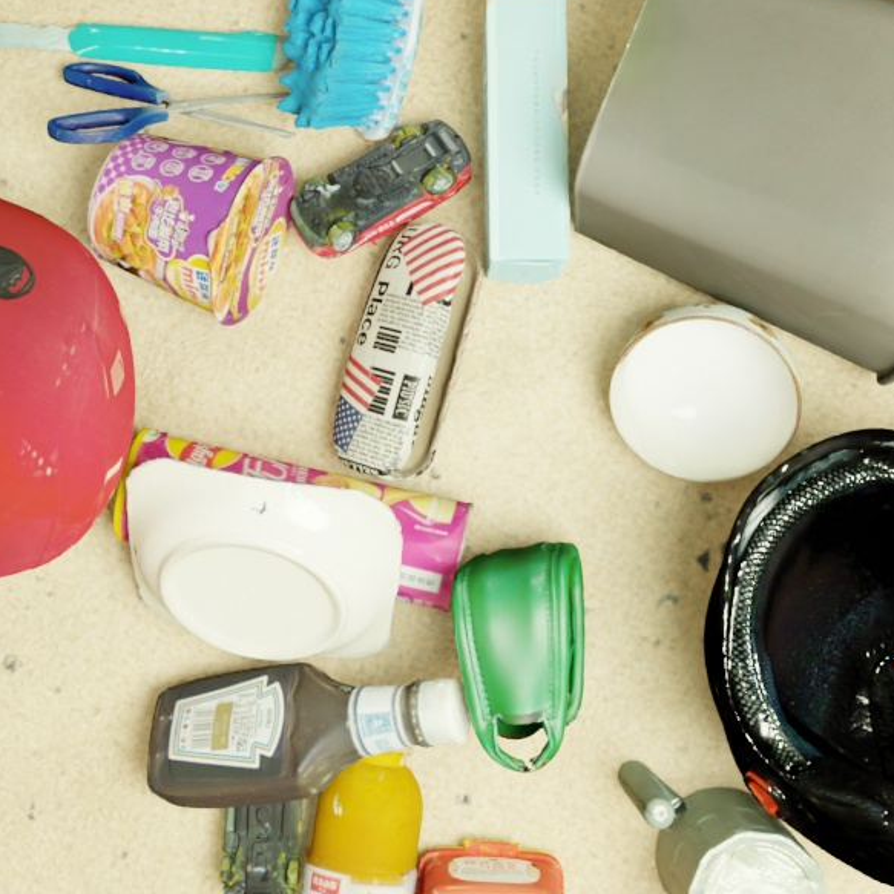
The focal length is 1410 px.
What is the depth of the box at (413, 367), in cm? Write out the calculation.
Opposite edges: (439, 225), (370, 476)
True size parallel to the image plane ≈ 16.1 cm
Size in pixels = √((439 - 370)² + (476 - 225)²) = 260 px
Distance = focal length · true size / size in pixels = 1410 · 16.1 / 260 = 87.3 cm
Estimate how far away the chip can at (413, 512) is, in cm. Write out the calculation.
Opposite edges: (118, 485), (459, 565)
True size parallel to the image plane ≈ 21.6 cm
Size in pixels = √((459 - 118)² + (565 - 485)²) = 350 px
Distance = focal length · true size / size in pixels = 1410 · 21.6 / 350 = 87.0 cm
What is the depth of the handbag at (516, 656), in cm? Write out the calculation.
Opposite edges: (519, 546), (519, 771)
True size parallel to the image plane ≈ 13.2 cm
Size in pixels = 771 - 546 = 225 px
Distance = focal length · true size / size in pixels = 1410 · 13.2 / 225 = 82.7 cm
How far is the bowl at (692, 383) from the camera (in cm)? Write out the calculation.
Opposite edges: (607, 393), (800, 393)
True size parallel to the image plane ≈ 11.9 cm
Size in pixels = 800 - 607 = 193 px
Distance = focal length · true size / size in pixels = 1410 · 11.9 / 193 = 86.9 cm
